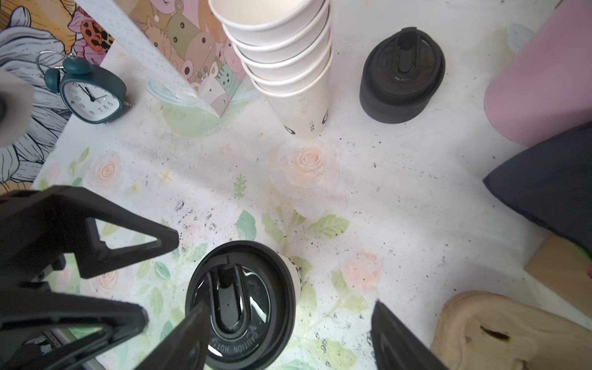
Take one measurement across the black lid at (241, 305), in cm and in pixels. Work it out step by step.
Real size ≈ 8.8 cm
Edge pixels: (185, 305), (294, 305)
Size in the image = 294 - 185 = 109 px
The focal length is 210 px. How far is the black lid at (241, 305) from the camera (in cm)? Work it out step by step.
Depth = focal length × real size / size in the image = 210 × 8.8 / 109 = 17.0 cm
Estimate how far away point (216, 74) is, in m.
0.301
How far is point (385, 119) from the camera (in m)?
0.271
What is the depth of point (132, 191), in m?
0.355
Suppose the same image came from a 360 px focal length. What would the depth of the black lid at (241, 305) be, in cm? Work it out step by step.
Depth = focal length × real size / size in the image = 360 × 8.8 / 109 = 29.1 cm
